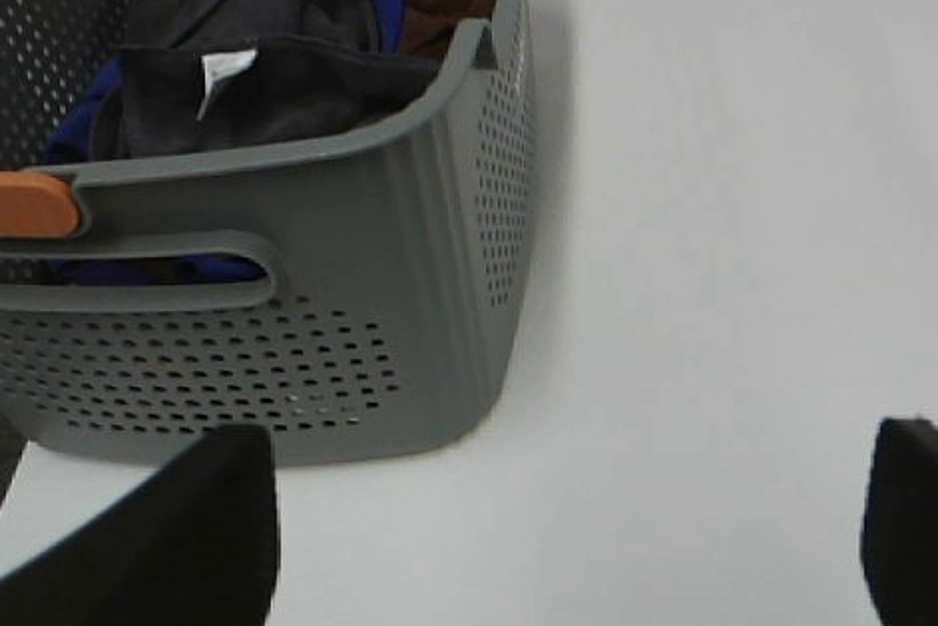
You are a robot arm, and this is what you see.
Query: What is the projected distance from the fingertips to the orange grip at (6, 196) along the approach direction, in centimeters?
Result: 19.1 cm in the pointing direction.
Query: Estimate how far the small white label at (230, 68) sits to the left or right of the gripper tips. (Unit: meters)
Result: Close to 0.152 m left.
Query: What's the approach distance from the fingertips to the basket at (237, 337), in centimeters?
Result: Approximately 23.4 cm.
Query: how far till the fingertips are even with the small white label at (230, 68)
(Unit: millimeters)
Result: About 355 mm.
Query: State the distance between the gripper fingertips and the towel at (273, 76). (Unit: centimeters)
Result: The fingertips are 39.5 cm from the towel at (273, 76).
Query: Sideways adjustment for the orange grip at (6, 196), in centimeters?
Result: It comes to 17.1 cm left.
